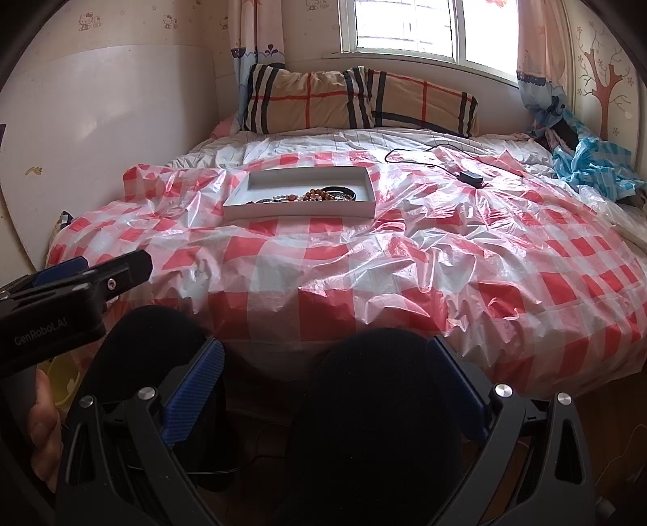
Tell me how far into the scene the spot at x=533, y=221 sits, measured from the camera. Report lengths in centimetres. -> 39.0 cm.
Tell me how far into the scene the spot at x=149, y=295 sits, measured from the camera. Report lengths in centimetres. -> 29.4 cm.
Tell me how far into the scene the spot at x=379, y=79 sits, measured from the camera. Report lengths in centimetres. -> 94.1 cm.
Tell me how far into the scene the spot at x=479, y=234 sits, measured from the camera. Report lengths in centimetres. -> 36.3 cm.
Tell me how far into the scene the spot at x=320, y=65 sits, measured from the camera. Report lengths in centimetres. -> 99.7 cm.
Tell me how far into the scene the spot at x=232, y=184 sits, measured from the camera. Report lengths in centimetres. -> 57.1 cm.
